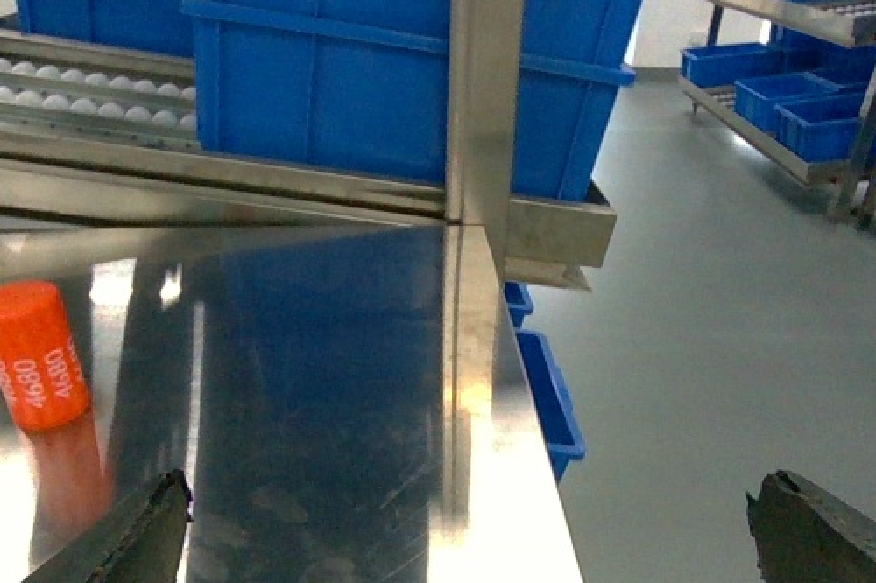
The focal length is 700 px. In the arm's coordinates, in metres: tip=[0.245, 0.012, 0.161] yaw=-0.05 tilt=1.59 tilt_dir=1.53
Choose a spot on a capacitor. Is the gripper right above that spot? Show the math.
Capacitor: pixel (32, 354)
Where the gripper would land: below the image
Error right in the image ≈ -0.231 m
Error up in the image ≈ 0.272 m
Image right, in the arm's axes = (cos(yaw), sin(yaw)) = (cos(-0.05), sin(-0.05)) = (0.999, -0.050)
Image up, in the arm's axes = (-sin(yaw), cos(yaw)) = (0.050, 0.999)
Move = error right · image right + error up · image up = -0.231 · (0.999, -0.050) + 0.272 · (0.050, 0.999) = (-0.217, 0.283) m
New position = tip + move = (0.245, 0.012) + (-0.217, 0.283) = (0.028, 0.295) m
Distance to move = √((-0.217)² + 0.283²) = 0.357 m
Lined up (within 0.02 m)? 0.357 ≥ 0.02, so no
